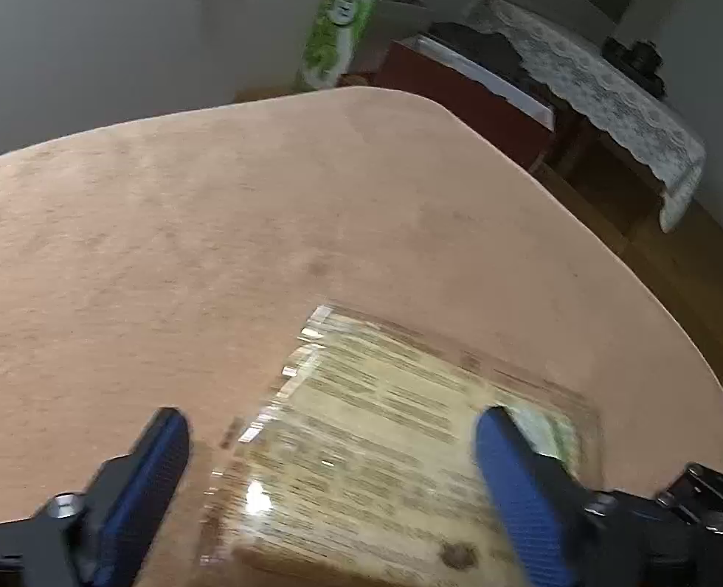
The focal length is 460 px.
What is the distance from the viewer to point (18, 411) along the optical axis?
10.9 centimetres

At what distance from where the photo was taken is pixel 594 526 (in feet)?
0.225

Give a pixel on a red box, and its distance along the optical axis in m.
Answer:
(459,96), 0.694 m

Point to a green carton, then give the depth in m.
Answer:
[349, 15], 0.708 m

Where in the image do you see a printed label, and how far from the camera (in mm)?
(386, 450), 112 mm

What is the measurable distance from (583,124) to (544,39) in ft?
1.269

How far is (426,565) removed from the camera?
97 millimetres

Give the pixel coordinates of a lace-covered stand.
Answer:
(599, 96)

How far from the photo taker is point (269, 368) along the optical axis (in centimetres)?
15.7

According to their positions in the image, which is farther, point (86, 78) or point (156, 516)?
point (86, 78)

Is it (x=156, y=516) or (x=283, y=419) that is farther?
(x=283, y=419)

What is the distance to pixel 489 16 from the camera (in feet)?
3.323

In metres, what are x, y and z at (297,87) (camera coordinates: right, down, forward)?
(-0.126, -0.422, 0.857)

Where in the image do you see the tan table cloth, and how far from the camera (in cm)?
[46,282], 14.1 cm

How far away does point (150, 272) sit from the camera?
16.2 cm

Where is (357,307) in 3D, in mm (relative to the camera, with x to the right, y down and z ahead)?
(-2, 6, 191)

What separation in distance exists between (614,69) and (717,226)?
1.436m

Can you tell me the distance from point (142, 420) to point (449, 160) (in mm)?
259

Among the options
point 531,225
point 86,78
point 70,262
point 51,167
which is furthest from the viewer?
point 86,78

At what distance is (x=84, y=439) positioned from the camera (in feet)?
0.377

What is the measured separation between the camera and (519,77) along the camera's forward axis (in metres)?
0.949

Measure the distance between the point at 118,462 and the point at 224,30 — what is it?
0.745 m
